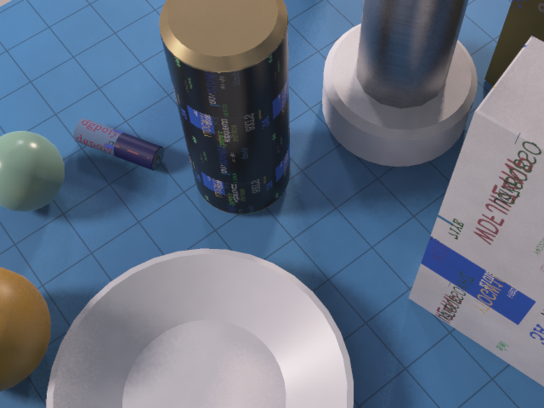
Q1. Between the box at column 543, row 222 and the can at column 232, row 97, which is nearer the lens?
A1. The box.

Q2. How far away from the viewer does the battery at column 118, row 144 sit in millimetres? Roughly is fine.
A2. Around 433 millimetres.

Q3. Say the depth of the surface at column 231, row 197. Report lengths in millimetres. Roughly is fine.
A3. Around 405 millimetres.

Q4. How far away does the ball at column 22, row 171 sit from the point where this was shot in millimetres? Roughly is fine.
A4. Around 397 millimetres.

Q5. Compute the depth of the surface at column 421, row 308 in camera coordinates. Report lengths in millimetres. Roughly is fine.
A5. Around 399 millimetres.

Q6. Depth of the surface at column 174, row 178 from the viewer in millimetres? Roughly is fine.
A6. Around 438 millimetres.

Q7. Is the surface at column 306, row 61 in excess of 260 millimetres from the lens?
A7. Yes.

